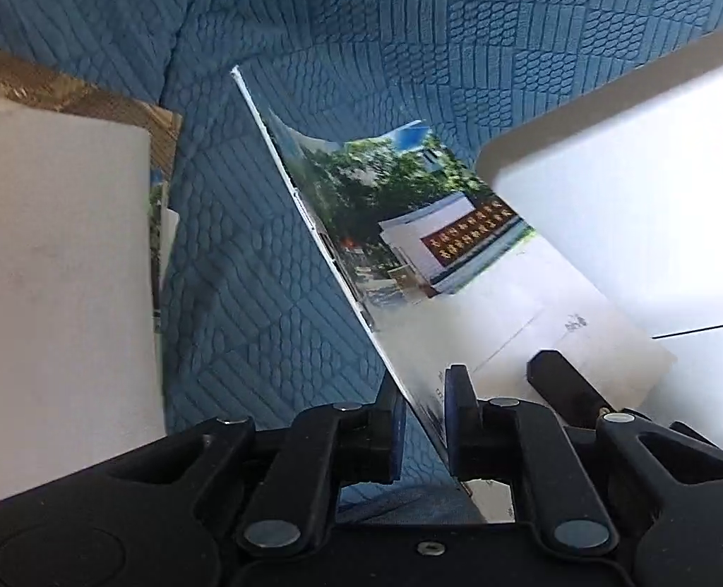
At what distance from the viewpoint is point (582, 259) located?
0.59m

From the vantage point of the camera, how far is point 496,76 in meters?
0.49

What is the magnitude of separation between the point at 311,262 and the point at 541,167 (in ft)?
1.27

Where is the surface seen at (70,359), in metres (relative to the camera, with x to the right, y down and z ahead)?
(-0.144, 0.034, 0.230)

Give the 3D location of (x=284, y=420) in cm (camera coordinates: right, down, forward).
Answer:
(-5.5, 8.9, 36.3)

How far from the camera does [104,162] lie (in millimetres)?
258

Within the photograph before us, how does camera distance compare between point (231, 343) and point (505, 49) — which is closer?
point (231, 343)

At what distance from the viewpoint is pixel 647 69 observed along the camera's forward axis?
0.54 metres

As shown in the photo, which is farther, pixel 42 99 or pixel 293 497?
pixel 42 99

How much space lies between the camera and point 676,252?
50.0cm

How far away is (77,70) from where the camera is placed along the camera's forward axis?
11.42 inches

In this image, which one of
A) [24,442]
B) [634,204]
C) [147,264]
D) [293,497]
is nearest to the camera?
[293,497]

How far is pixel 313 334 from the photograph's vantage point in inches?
15.66

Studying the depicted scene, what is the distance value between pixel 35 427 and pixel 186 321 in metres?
0.13

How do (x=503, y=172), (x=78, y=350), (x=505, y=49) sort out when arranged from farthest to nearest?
(x=503, y=172) > (x=505, y=49) > (x=78, y=350)

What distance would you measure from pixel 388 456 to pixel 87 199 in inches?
8.97

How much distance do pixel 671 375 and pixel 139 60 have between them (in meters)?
0.57

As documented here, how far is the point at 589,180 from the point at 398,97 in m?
0.26

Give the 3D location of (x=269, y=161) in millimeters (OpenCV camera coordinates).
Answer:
(-73, -101, 397)

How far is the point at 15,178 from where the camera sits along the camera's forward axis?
8.75 inches

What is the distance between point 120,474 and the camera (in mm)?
77

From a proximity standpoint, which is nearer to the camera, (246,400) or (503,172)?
(246,400)

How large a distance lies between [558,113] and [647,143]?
138 mm
